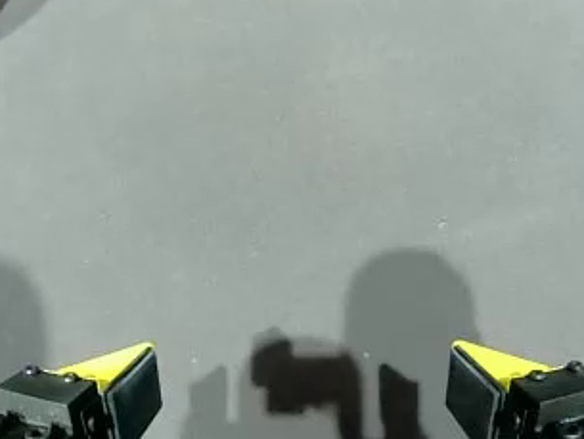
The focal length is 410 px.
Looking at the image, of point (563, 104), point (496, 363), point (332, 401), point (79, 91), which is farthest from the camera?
point (79, 91)

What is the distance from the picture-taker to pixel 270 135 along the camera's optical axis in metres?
0.264

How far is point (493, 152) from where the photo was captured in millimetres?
241

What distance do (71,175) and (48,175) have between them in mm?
25

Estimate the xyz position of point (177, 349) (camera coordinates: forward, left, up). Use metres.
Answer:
(0.227, 0.069, -0.078)

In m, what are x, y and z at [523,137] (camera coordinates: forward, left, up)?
(0.242, -0.159, 0.056)

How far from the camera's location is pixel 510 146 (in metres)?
0.241

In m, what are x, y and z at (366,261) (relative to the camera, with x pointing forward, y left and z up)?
(0.231, -0.043, -0.024)

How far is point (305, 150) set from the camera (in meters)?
0.257

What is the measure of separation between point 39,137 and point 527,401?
1.188 feet

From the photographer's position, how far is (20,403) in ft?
0.212

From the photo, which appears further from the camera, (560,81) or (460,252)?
(560,81)

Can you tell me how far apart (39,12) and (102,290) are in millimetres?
343

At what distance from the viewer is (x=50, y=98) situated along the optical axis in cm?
30.4

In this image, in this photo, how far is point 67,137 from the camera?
287 millimetres

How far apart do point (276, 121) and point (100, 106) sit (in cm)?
14.8

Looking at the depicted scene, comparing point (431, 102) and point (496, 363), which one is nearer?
point (496, 363)

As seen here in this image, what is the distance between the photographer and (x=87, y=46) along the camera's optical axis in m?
0.318

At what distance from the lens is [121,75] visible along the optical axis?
0.981ft

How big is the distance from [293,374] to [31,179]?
25.1cm

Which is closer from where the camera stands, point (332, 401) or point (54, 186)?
point (332, 401)

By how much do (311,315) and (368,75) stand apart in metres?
0.167

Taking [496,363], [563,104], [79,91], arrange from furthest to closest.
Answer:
[79,91], [563,104], [496,363]
